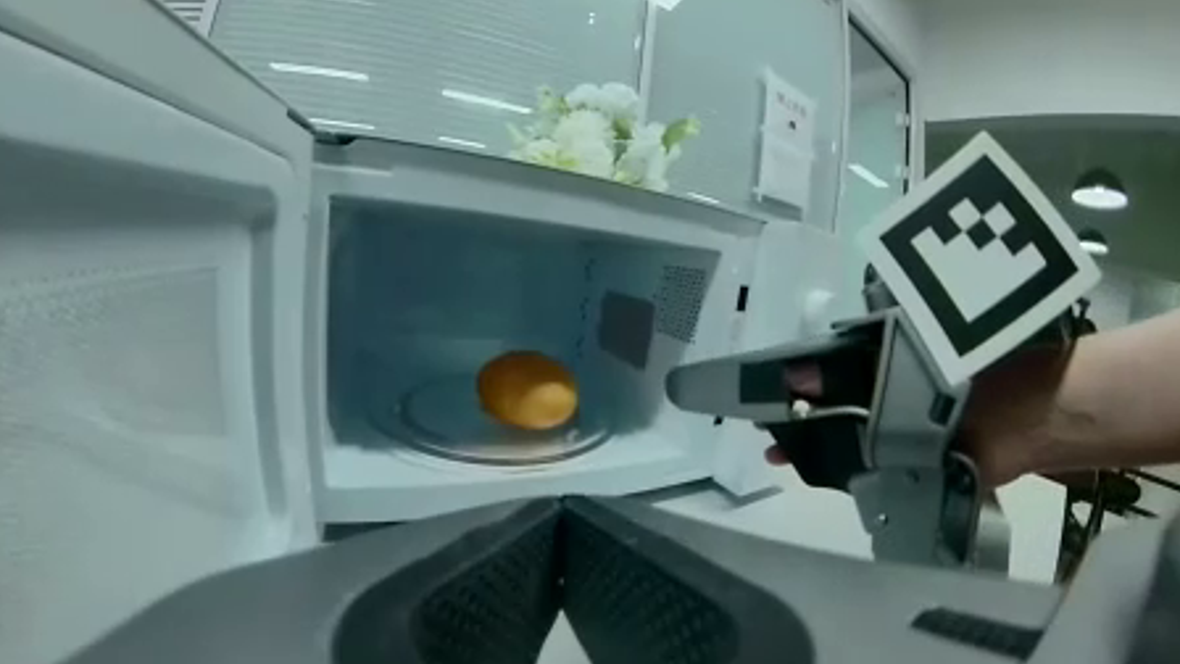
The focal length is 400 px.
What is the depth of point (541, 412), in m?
0.306
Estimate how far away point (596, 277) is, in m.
0.496
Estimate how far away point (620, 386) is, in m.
0.428
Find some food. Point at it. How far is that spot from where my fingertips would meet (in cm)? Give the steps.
Where the fingertips would meet: at (583, 489), depth ≈ 11.0 cm
Food: at (528, 391), depth ≈ 30.8 cm
Forward = object depth − fingertip depth = 30.8 − 11.0 = 19.8 cm
Right of the fingertips ≈ -3.0 cm
Down from the fingertips ≈ 1.3 cm
Straight-line distance = √(forward² + right² + down²) = √(19.8² + (-3.0)² + 1.3²) = 20.1 cm
